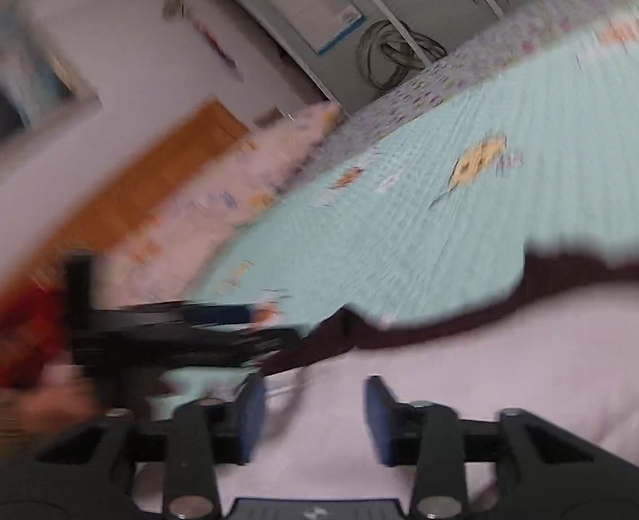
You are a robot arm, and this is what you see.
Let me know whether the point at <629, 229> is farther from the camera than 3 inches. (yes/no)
Yes

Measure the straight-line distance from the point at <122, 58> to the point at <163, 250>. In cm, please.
It's about 137.4 centimetres.

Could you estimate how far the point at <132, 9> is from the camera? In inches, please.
The depth is 77.8 inches.

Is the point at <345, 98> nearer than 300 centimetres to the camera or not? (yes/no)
Yes

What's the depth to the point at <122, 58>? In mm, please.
Roughly 1871 millimetres.

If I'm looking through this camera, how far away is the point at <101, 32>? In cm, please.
About 181.1 centimetres.

